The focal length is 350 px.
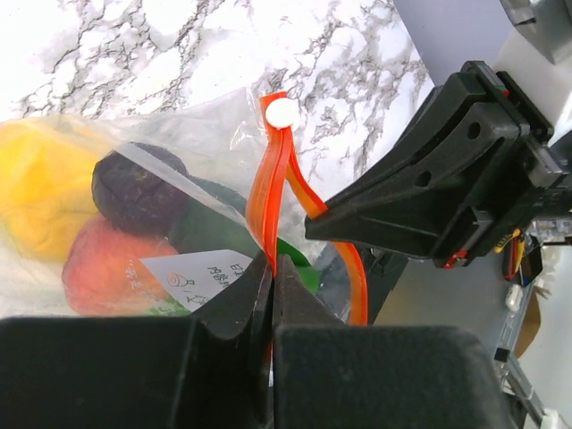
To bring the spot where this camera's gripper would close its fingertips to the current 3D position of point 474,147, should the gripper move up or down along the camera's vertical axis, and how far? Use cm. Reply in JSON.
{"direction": "up", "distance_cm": 5.1}

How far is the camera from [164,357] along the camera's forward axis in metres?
0.032

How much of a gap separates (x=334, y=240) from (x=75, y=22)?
1.001 feet

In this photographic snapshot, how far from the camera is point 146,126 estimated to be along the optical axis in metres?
0.344

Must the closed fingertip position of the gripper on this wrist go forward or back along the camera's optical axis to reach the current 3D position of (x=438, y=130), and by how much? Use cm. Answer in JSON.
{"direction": "forward", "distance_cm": 2.8}

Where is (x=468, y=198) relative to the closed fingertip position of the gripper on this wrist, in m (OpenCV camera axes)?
(0.099, -0.029, 0.029)

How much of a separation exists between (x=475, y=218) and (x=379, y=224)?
0.177 ft

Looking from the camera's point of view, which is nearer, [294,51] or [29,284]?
[29,284]

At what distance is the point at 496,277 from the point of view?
2.573 feet

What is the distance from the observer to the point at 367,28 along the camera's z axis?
1.829ft

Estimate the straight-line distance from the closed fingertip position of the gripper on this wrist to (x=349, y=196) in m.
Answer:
0.080

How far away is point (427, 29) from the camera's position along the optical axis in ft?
2.069

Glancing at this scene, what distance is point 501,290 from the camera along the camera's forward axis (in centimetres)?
80.0

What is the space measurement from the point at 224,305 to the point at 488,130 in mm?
133

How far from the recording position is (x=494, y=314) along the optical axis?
0.774m

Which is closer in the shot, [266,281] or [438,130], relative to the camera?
[266,281]

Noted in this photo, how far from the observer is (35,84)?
292 mm

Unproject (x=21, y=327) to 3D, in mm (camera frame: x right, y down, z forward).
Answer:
(-25, 10, 32)

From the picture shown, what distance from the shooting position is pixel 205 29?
38.8 centimetres

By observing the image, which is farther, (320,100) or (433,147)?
(320,100)

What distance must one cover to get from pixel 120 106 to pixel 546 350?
2.646 metres

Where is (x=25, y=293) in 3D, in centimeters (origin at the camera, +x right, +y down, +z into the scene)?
(-20.9, 6.0, 27.5)

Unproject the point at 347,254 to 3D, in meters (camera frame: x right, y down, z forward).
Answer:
(0.041, 0.025, 0.242)

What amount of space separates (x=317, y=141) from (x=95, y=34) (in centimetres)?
28.1

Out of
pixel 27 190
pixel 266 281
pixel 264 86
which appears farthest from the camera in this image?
pixel 264 86

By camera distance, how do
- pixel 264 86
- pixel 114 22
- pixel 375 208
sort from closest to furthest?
pixel 375 208
pixel 114 22
pixel 264 86

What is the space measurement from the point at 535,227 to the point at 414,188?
898 mm
